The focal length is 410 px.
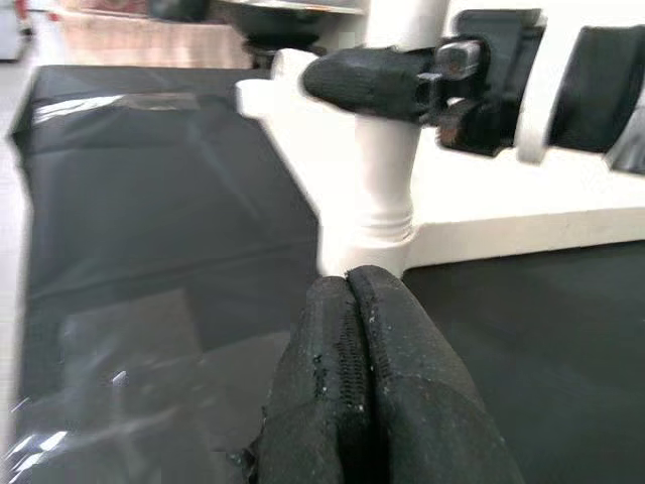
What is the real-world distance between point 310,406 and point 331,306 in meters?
0.021

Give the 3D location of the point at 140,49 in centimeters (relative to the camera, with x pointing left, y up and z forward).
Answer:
(33.6, 35.9, 74.0)

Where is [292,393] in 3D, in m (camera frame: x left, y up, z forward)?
(0.005, -0.022, 0.061)

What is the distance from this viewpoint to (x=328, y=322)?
7.0 cm

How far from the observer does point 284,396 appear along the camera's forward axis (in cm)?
6.1

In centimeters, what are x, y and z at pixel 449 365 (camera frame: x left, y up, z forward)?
(-1.9, -1.8, 6.3)

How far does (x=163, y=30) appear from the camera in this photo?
73.9cm

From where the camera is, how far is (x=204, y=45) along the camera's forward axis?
2.585ft

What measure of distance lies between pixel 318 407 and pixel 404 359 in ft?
0.049

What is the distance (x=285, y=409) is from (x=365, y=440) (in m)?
0.012

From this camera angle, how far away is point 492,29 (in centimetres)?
13.1

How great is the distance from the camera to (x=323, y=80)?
160mm

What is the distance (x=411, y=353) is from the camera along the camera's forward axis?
2.48 inches

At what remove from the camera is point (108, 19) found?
2.267 ft

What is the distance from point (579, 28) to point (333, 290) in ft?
0.417

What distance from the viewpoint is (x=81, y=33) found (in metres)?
0.690
